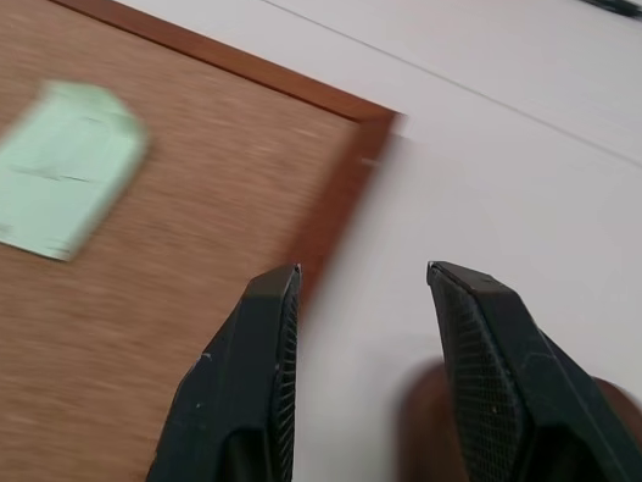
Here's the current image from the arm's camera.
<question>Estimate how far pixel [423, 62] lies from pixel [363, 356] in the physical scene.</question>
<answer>0.20 metres.</answer>
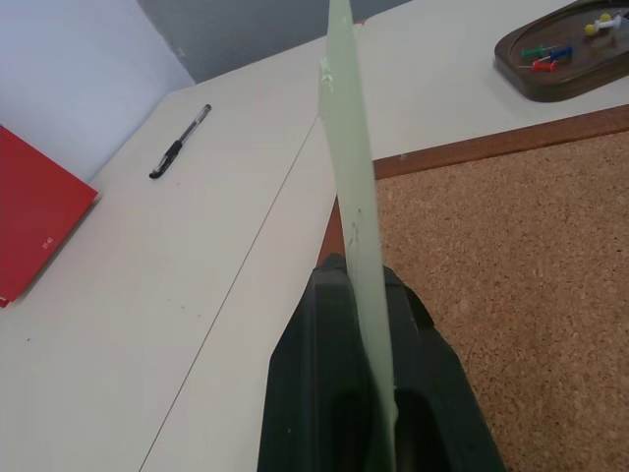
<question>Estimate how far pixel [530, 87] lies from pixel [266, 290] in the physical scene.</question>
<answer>0.21 metres.</answer>
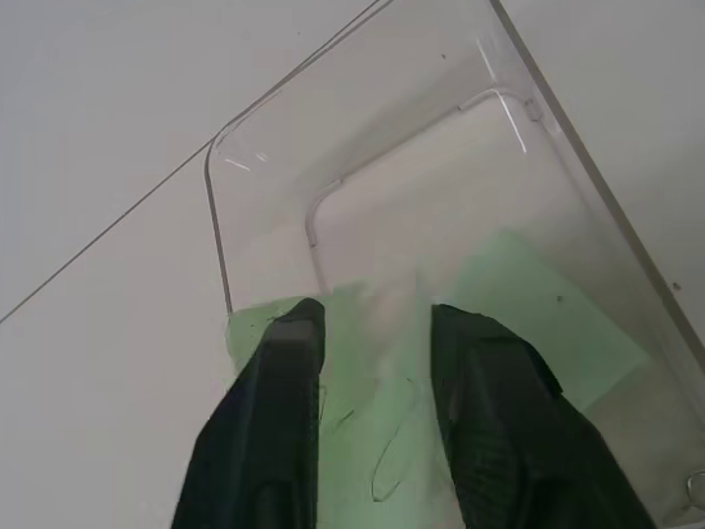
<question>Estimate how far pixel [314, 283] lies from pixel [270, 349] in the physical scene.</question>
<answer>0.13 metres.</answer>
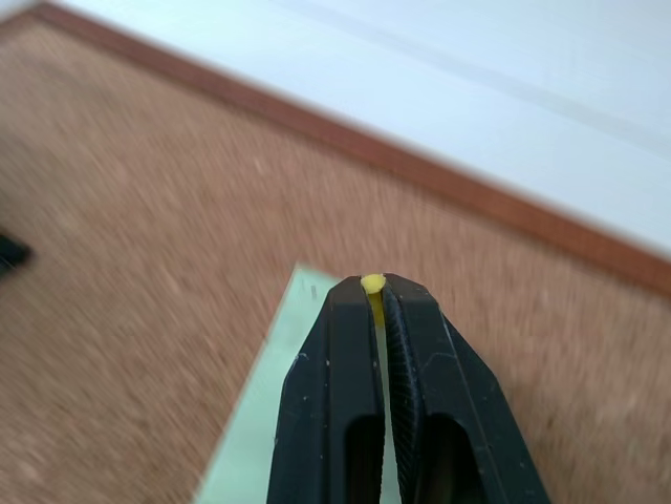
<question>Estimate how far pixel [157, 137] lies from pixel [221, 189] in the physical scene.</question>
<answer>0.04 metres.</answer>
